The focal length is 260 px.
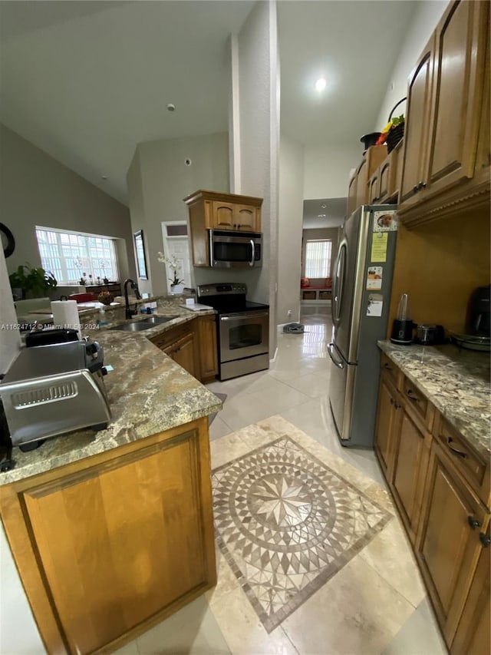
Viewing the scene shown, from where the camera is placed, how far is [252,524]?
1453 millimetres

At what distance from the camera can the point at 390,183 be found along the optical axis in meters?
1.79

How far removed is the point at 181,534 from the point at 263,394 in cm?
194

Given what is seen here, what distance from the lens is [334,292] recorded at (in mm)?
2256

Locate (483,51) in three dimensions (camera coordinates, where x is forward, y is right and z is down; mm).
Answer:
(896, 821, -950)

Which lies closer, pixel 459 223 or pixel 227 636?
pixel 227 636

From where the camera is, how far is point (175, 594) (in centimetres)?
106

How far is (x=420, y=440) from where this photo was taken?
47.1 inches

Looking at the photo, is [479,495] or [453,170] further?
[453,170]

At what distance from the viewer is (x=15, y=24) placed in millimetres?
2869

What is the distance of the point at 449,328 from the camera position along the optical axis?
1.70 metres

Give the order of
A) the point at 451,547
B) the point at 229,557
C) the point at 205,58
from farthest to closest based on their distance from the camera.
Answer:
the point at 205,58 > the point at 229,557 > the point at 451,547

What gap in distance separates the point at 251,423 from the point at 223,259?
186 centimetres

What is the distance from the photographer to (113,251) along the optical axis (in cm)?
850

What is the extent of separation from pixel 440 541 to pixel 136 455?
120 centimetres

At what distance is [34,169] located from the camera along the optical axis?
564 cm

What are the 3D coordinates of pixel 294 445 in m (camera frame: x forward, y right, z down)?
(2.07, 0.39, 0.94)

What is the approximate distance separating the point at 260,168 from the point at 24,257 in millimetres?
5249

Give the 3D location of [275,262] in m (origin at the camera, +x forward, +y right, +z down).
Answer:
(3.50, 0.41, -0.87)

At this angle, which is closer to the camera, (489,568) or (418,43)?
(489,568)

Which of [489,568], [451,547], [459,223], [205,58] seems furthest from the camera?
[205,58]

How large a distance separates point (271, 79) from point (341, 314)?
2747 mm

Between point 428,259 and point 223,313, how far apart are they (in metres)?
1.98
